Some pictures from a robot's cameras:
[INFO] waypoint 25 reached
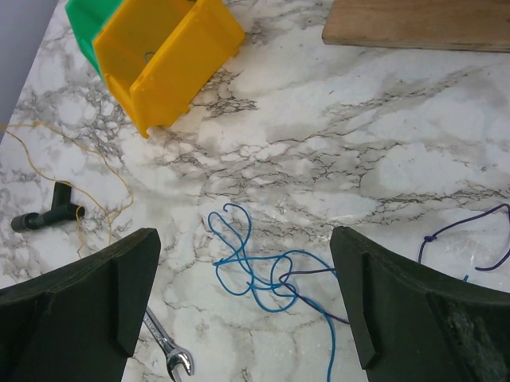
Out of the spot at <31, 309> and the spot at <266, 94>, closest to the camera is the spot at <31, 309>.
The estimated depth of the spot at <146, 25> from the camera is 0.389 m.
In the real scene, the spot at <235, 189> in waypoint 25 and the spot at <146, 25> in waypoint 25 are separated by 0.245 m, point to point.
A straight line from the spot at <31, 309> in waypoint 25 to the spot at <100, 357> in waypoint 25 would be 0.037 m long.
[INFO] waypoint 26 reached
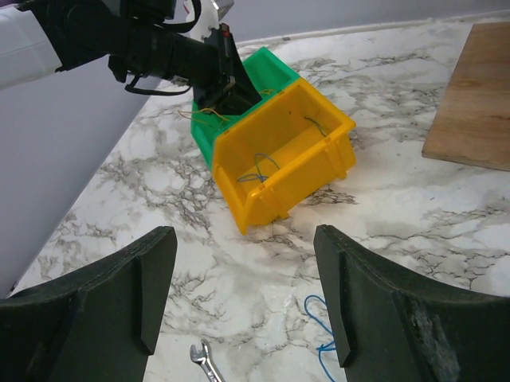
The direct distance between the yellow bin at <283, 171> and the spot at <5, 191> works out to 0.567 m.
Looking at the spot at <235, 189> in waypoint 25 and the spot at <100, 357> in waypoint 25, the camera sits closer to the spot at <100, 357> in waypoint 25.
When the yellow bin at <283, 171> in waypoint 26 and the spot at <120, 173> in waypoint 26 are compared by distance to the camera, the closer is the yellow bin at <283, 171> in waypoint 26.
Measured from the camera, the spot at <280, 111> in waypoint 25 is 0.326 m away.
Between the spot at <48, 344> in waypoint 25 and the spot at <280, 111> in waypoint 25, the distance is 0.291 m.
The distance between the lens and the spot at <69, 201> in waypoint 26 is 0.686 m.
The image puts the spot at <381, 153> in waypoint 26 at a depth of 0.395 m.
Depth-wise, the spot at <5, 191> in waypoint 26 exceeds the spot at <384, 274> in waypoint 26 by 0.509 m.
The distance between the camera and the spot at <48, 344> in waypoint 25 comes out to 0.070 m.
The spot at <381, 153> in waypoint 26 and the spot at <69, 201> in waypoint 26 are 0.648 m apart.
